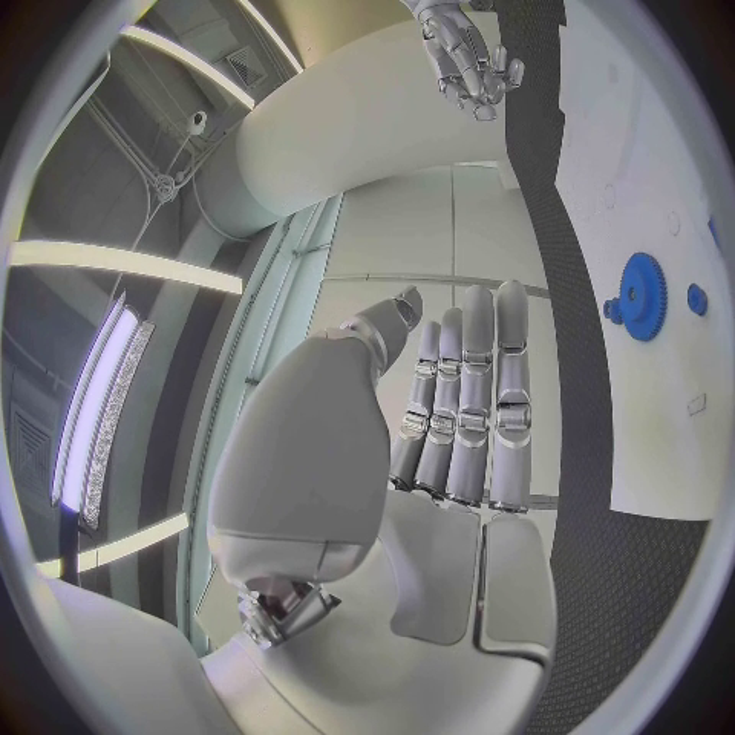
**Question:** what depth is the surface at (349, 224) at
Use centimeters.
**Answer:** About 149.5 centimeters.

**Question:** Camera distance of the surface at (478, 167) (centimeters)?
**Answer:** About 117.0 centimeters.

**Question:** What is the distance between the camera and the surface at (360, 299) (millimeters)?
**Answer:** About 1317 millimeters.

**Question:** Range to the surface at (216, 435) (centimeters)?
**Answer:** About 146.8 centimeters.

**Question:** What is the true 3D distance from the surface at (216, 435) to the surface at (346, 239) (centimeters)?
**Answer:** About 167.8 centimeters.

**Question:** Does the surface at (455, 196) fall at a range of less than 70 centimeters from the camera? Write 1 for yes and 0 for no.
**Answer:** 0

